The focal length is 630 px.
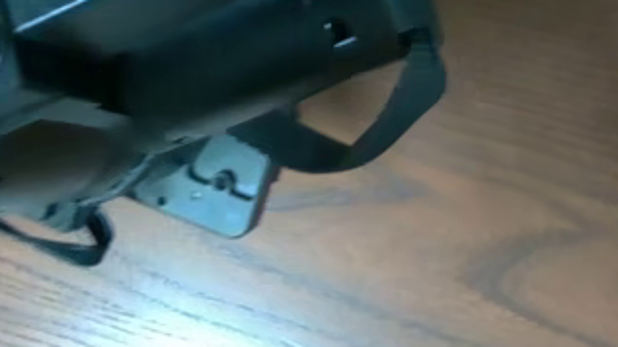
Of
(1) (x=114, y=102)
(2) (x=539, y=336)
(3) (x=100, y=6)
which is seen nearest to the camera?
(3) (x=100, y=6)

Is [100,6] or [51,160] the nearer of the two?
[100,6]

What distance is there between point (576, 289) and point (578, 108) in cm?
8.9

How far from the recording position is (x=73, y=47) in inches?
3.66

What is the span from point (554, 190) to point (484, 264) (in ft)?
0.16

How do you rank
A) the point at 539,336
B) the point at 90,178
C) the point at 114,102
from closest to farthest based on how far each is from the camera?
the point at 114,102 → the point at 90,178 → the point at 539,336

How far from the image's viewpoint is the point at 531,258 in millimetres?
301

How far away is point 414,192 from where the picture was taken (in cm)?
31.1

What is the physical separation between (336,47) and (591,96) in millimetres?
239

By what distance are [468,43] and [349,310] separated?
0.14 meters

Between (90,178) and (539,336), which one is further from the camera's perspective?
(539,336)

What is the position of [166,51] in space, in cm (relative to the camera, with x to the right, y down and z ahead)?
(-2.3, -1.9, 10.3)

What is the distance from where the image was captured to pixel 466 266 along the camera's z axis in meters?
0.30

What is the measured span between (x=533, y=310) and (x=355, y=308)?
0.283 ft

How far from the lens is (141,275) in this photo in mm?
322

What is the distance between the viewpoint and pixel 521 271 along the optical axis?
11.86 inches

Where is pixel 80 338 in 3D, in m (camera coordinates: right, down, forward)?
(-0.115, 0.084, 0.323)

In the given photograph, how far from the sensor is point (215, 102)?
0.369 feet

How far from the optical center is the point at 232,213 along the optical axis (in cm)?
20.8

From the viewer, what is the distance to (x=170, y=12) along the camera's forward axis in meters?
0.09

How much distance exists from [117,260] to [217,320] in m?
0.06

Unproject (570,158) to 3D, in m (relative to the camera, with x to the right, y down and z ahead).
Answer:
(0.128, -0.007, 0.303)

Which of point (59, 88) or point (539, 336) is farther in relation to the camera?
point (539, 336)
